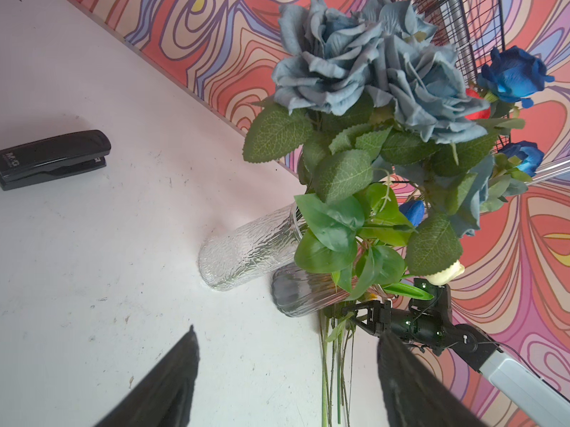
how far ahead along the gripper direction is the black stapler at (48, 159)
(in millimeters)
approx. 187 millimeters
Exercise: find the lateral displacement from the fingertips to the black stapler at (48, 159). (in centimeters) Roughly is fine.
left: 25 centimeters
